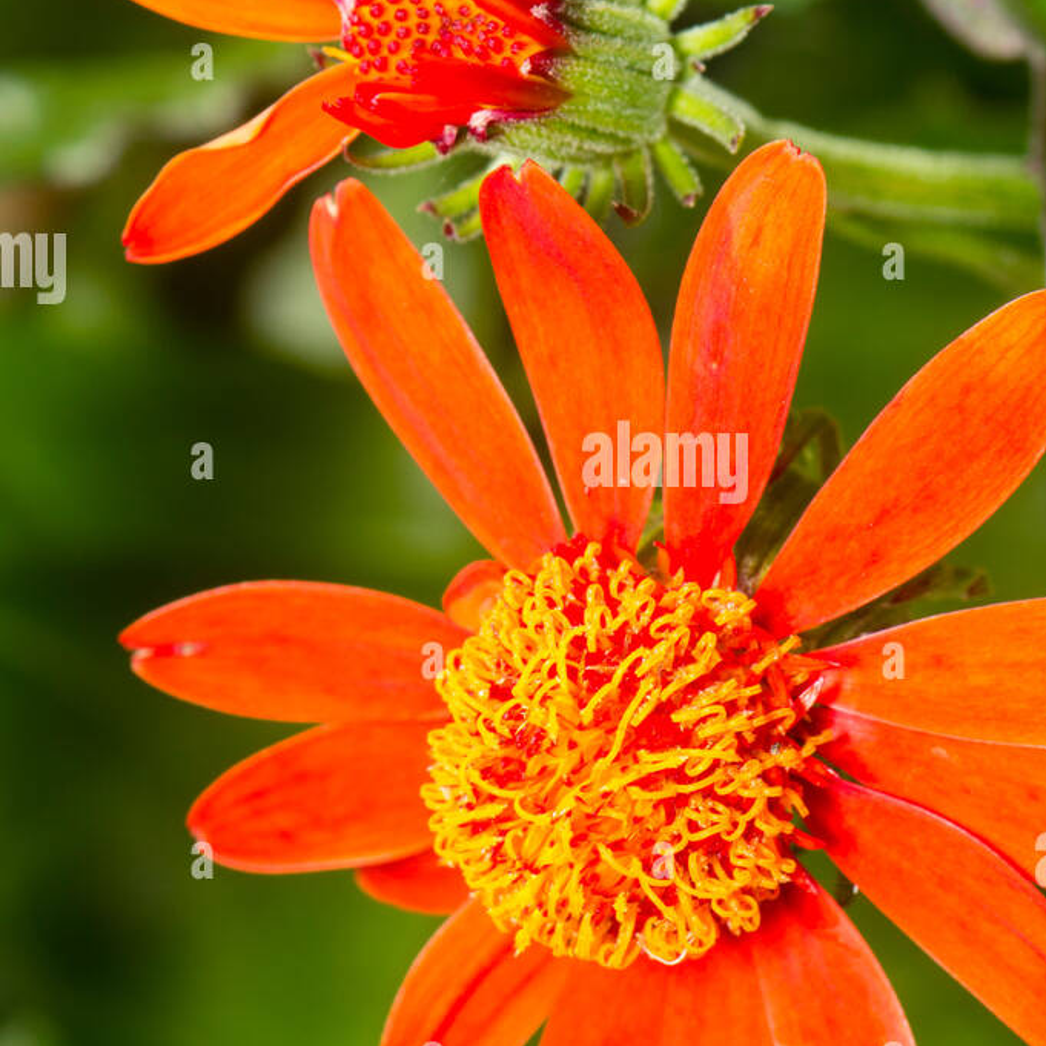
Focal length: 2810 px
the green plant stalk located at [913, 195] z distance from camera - 12 centimetres
